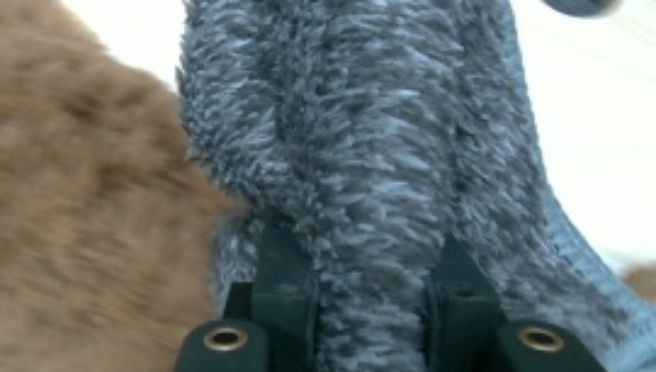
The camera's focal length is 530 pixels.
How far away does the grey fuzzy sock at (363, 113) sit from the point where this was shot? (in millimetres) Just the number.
86
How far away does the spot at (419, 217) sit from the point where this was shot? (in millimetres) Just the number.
84
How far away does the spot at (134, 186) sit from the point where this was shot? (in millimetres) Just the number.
140
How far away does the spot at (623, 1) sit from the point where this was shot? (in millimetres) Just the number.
288
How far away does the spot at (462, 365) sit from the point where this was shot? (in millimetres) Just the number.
78
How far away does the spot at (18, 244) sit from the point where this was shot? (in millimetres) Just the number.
130
